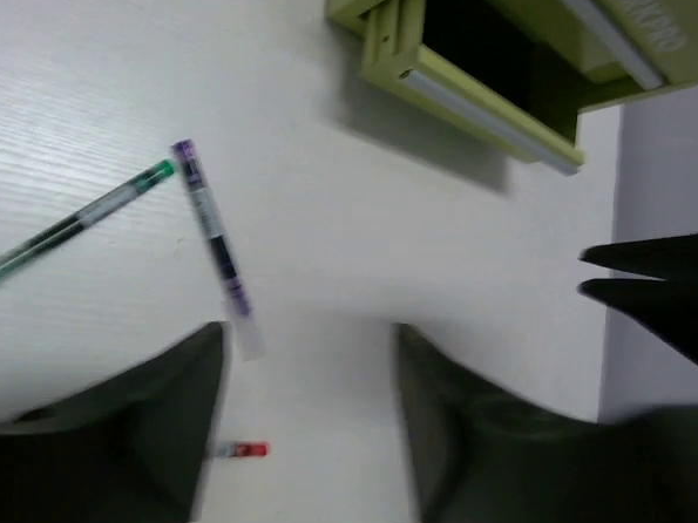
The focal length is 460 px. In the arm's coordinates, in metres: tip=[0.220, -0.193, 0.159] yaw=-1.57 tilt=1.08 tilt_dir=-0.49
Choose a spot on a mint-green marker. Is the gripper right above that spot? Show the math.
Mint-green marker: pixel (2, 265)
Going straight down, the gripper lands at: (146, 312)
Error right in the image ≈ -0.069 m
Error up in the image ≈ 0.025 m
Image right, in the arm's axes = (cos(yaw), sin(yaw)) = (cos(-1.57), sin(-1.57)) = (0.001, -1.000)
Image up, in the arm's axes = (-sin(yaw), cos(yaw)) = (1.000, 0.001)
Move = error right × image right + error up × image up = -0.069 × (0.001, -1.000) + 0.025 × (1.000, 0.001) = (0.025, 0.069) m
New position = tip + move = (0.220, -0.193) + (0.025, 0.069) = (0.245, -0.124) m
Distance to move = √(0.025² + 0.069²) = 0.073 m
Lined up (within 0.02 m)? 0.073 ≥ 0.02, so no
